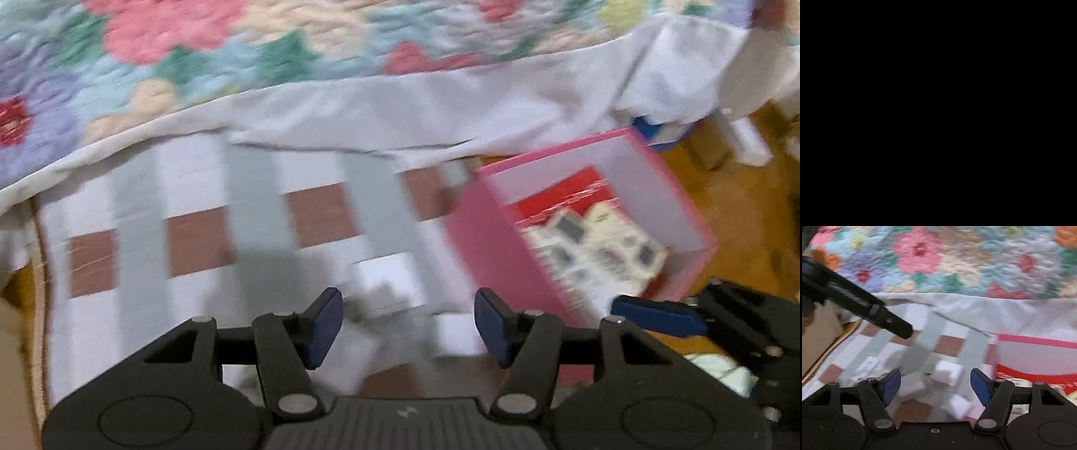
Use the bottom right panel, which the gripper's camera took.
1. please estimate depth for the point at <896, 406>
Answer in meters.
0.341 m
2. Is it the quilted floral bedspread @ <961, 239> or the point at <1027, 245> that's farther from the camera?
The quilted floral bedspread @ <961, 239>
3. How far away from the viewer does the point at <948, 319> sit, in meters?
0.515 m
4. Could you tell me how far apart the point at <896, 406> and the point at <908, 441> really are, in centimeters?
32.2 cm
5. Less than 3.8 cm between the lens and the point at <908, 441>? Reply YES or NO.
NO
